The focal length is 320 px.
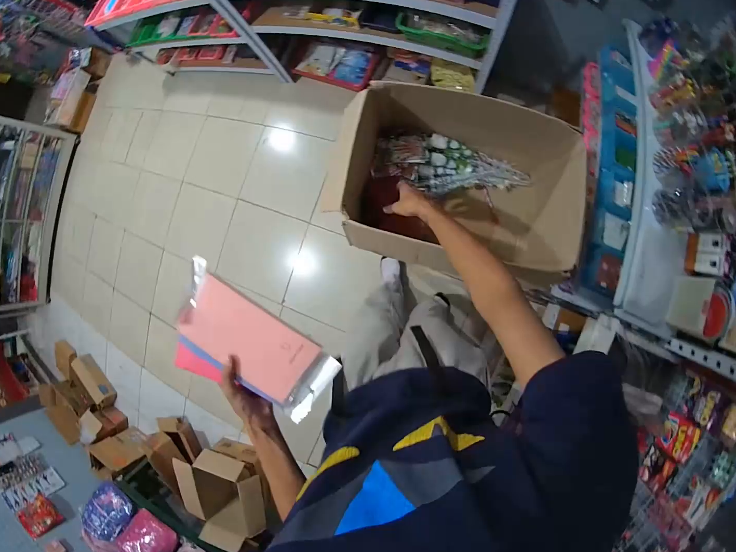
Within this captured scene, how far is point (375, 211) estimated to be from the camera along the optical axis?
83.2 centimetres

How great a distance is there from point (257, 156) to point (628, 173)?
1572mm

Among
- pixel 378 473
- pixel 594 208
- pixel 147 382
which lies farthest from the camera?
pixel 147 382

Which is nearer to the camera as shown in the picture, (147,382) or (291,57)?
(291,57)

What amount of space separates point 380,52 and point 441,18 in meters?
0.55

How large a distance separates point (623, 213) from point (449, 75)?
2.744 feet

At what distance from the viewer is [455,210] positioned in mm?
896

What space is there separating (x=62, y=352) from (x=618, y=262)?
10.380ft

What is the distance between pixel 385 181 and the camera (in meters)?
0.83

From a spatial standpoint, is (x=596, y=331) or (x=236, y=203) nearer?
(x=596, y=331)

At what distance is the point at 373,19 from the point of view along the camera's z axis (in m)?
0.75

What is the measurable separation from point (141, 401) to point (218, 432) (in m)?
0.60

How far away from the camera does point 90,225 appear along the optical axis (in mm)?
1581

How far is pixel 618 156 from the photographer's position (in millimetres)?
640

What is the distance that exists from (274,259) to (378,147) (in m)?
0.85

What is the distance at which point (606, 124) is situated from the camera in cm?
66.2

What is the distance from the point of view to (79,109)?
141.5 cm

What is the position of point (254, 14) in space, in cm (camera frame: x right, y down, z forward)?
(-40.1, -100.2, 85.8)

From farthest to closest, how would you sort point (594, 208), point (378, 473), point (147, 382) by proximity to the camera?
point (147, 382), point (594, 208), point (378, 473)

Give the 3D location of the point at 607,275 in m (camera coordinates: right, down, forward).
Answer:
(0.644, -0.003, 0.679)

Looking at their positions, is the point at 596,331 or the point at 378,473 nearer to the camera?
the point at 378,473

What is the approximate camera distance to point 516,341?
305 millimetres

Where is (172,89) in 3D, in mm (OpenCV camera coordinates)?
(-1147, -1140, 1420)
